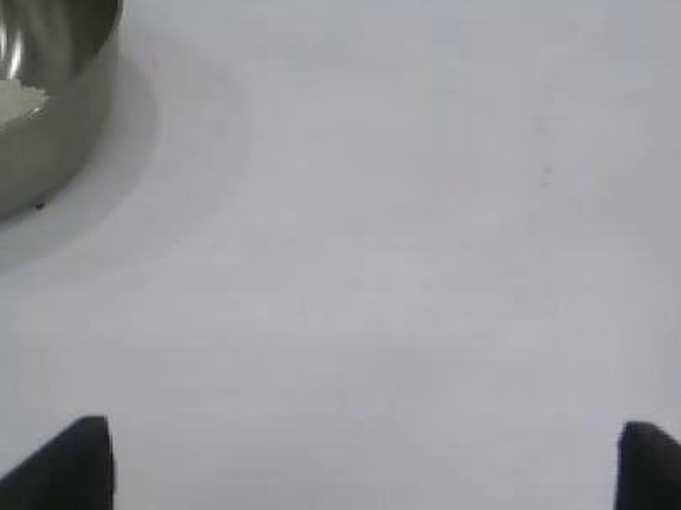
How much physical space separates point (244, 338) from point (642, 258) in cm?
19.0

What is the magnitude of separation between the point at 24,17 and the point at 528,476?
0.353m

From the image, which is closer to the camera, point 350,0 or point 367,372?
point 367,372

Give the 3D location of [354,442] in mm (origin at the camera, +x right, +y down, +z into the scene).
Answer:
(6, 76, 355)

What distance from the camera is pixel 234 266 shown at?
1.364ft

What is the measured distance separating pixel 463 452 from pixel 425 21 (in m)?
0.290

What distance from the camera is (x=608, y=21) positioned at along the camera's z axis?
531mm

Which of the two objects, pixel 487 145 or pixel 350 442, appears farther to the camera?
pixel 487 145

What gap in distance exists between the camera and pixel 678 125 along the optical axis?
1.539 feet

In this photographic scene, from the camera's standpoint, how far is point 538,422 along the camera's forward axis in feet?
1.174

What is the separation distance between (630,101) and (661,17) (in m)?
0.083

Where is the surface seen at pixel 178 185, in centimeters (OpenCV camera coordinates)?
(-8.3, -3.6, 45.1)

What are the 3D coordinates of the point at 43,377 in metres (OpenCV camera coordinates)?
(-0.126, 0.052, 0.379)

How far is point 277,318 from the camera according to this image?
1.299ft

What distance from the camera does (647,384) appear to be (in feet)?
1.208

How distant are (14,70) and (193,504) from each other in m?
0.275

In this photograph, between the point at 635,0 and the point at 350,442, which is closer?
the point at 350,442

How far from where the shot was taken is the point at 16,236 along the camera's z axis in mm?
432

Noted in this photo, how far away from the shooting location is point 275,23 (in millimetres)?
538

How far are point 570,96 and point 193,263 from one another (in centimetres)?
23.1

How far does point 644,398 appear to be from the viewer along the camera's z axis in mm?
364
